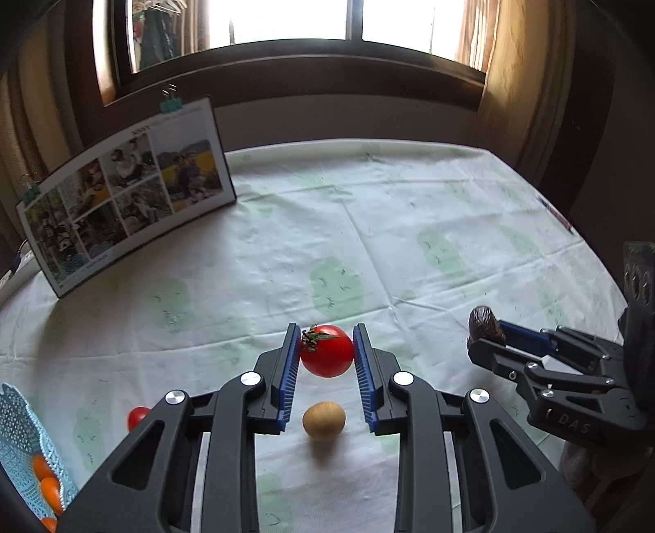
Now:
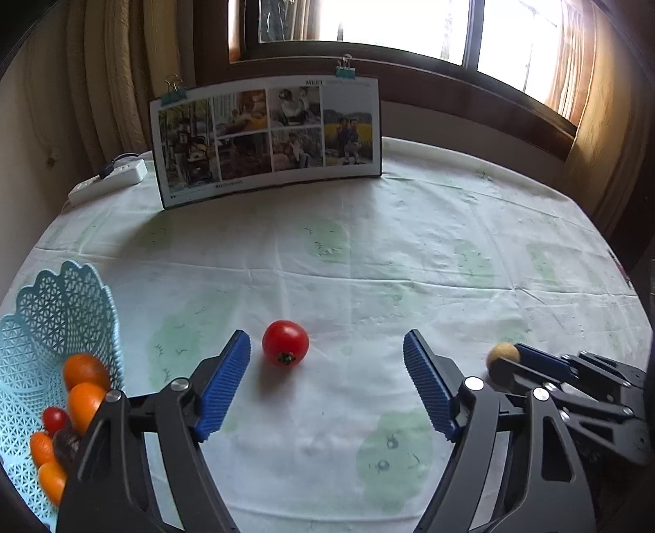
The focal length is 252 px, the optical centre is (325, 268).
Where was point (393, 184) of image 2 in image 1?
[248, 208]
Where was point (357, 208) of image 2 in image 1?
[203, 254]
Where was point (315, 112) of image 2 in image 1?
[149, 161]
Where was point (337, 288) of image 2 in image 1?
[181, 361]
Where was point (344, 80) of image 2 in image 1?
[171, 115]
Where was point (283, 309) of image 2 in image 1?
[144, 391]
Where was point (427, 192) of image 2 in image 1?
[287, 206]
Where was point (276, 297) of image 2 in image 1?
[137, 381]
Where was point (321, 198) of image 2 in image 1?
[172, 252]
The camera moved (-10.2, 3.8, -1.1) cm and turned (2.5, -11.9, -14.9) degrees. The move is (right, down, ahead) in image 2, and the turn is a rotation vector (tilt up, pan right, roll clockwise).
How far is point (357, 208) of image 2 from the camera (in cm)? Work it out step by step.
Same point in image 1: (203, 254)
Lens distortion: too large to triangulate
Depth: about 27.0 cm
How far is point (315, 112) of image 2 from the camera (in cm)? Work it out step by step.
Same point in image 1: (149, 161)
Lens distortion: too large to triangulate
Depth: about 26.3 cm
